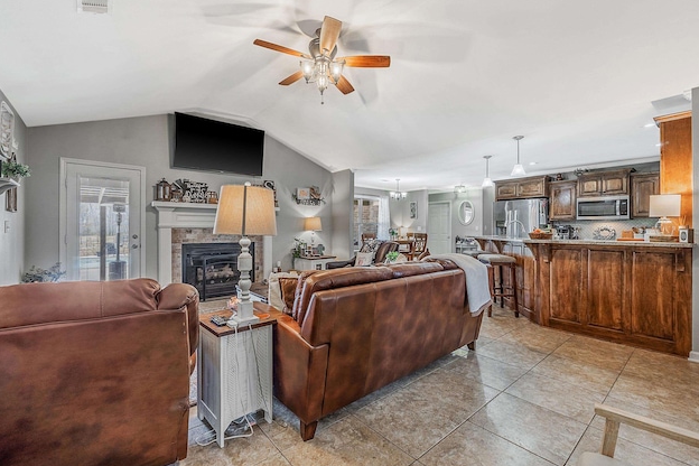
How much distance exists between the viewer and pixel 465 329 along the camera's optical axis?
2764 millimetres

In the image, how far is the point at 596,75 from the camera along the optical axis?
2837mm

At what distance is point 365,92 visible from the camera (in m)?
3.73

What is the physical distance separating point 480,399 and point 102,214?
5.00 metres

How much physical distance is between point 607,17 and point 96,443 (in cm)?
374

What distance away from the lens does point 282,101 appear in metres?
4.36

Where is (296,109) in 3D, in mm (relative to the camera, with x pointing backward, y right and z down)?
(-4516, -763, -1773)

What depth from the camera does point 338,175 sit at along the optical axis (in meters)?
6.65

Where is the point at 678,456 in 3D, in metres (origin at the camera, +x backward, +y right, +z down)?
(-1.65, 1.69, 1.15)

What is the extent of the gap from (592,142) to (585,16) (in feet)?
9.79

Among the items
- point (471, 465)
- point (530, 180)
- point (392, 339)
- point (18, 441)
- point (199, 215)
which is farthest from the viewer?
point (530, 180)

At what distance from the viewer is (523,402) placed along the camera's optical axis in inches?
84.0

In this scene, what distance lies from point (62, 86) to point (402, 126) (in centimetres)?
370

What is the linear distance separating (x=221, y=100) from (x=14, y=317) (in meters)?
4.02

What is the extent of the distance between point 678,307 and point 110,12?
504 cm

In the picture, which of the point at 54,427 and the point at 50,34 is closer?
the point at 54,427

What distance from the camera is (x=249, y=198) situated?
1836 mm

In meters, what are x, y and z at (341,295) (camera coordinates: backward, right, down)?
(-1.71, -0.05, 0.34)

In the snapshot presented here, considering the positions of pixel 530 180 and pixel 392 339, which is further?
pixel 530 180

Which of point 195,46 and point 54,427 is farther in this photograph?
point 195,46

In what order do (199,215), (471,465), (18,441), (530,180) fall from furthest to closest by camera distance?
(530,180) > (199,215) > (471,465) > (18,441)

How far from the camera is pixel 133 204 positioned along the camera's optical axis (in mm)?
4537

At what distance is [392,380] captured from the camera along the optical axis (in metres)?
2.17
